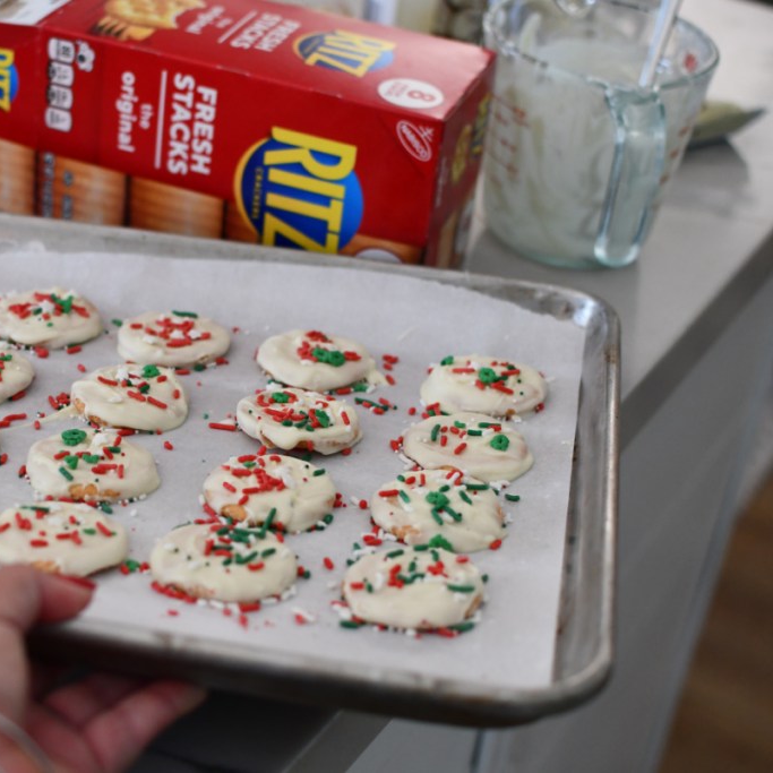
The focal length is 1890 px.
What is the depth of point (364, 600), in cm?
65.7
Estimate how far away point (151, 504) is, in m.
0.731
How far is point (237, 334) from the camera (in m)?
0.839
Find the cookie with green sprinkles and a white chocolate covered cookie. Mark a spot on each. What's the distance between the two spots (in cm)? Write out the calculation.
Cookie with green sprinkles: at (224, 563), depth ≈ 67.3 cm
White chocolate covered cookie: at (413, 587), depth ≈ 66.1 cm
Gap across the image ≈ 6.6 cm
Depth gap = 67.3 - 66.1 = 1.2 cm
Distance = √(gap across the image² + depth gap²) = √(6.6² + 1.2²) = 6.7 cm
